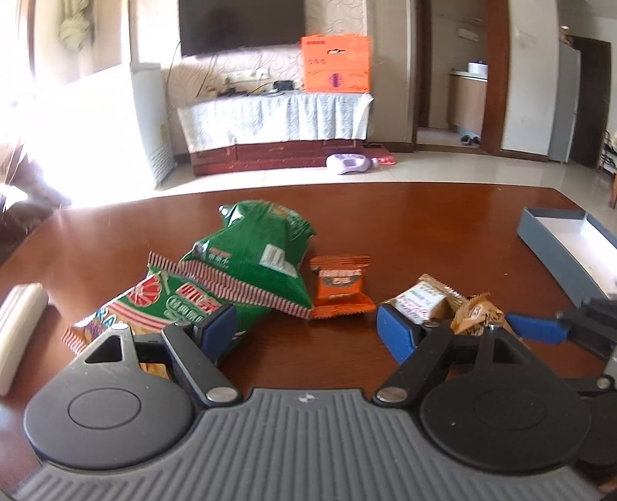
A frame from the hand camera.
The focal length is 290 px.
**Question:** At what distance from the camera does the orange packet near (341, 285) appear?
**Answer:** 0.267 m

**Question:** Distance from the peanut packet near (476, 312) to the red-striped bag near (169, 301)?
**Answer:** 0.233 m

**Question:** Q: distance between the surface at (447, 258) and the brown table near (424, 231)?
**Answer:** 0.066 m

**Question:** depth of the red-striped bag near (169, 301)
**Answer:** 0.182 m

**Question:** Checking: how far is the green snack bag near (254, 251) from my camera right now?
**Answer:** 0.244 m

**Question:** Need the closer of the brown table near (424, 231) and the peanut packet near (476, 312) to the camera.
**Answer:** The peanut packet

**Question:** How far back from the lens is the surface at (361, 189)?
**Answer:** 0.498 m

